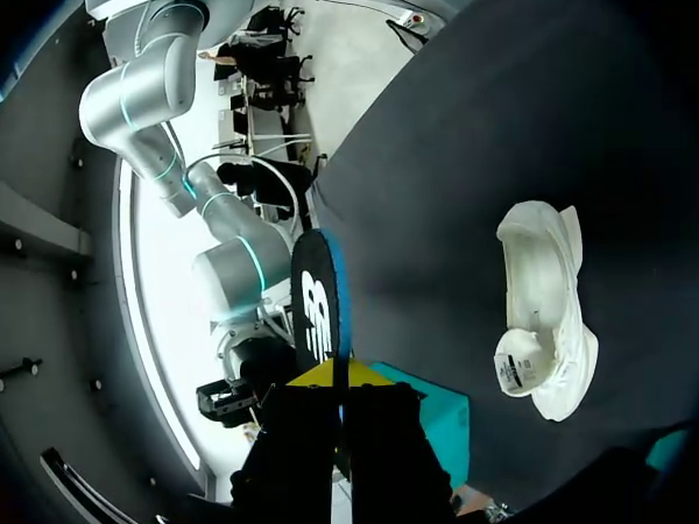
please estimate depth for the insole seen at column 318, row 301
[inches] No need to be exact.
Maybe 5 in.
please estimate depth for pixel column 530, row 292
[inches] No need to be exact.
Maybe 9 in.
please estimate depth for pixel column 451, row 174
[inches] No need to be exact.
Maybe 14 in.
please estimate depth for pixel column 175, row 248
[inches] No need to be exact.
Maybe 99 in.
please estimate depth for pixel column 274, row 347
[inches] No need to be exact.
Maybe 10 in.
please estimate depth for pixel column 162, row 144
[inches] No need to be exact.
Maybe 13 in.
